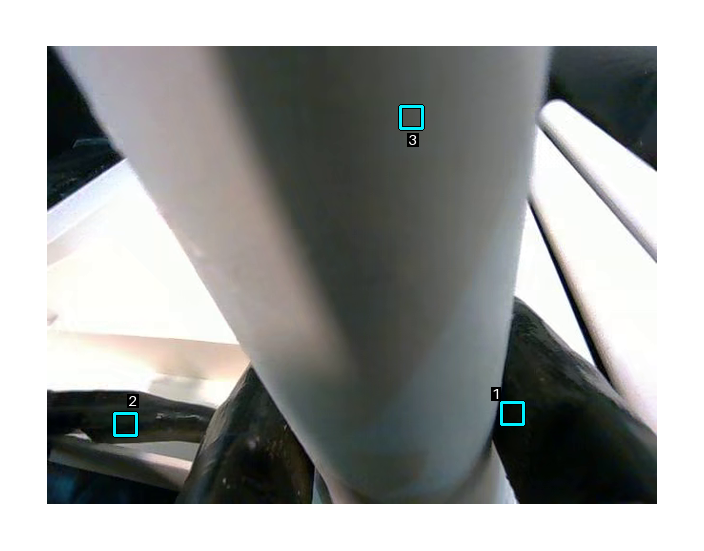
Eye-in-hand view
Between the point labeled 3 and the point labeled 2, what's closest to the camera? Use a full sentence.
When the point labeled 3 and the point labeled 2 are compared by distance to the camera, the closer is the point labeled 3.
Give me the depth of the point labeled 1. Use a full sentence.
Looking through the camera, the point labeled 1 is about 0.062 meters away.
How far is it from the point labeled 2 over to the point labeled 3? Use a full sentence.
Taking depth into account, the point labeled 2 and the point labeled 3 are 0.158 meters apart.
